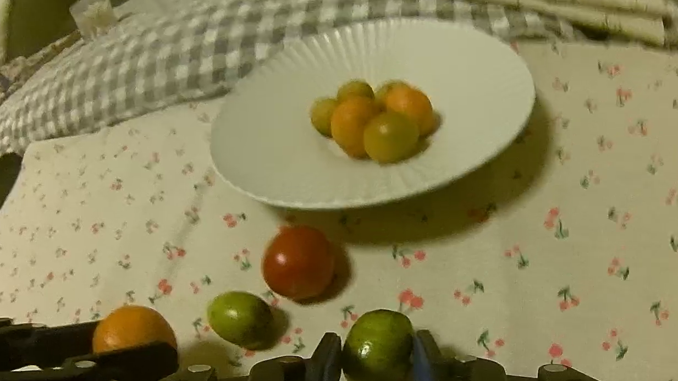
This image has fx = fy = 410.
<question>In the camera's view, should the gripper head left or right to get from the orange at (132, 325) to the green fruit at (376, 352)?
a: right
b: left</question>
<answer>a</answer>
<question>If the orange at (132, 325) were shoved to the right across the picture, would it head toward the middle or the edge?
a: the edge
b: the middle</question>
<answer>b</answer>
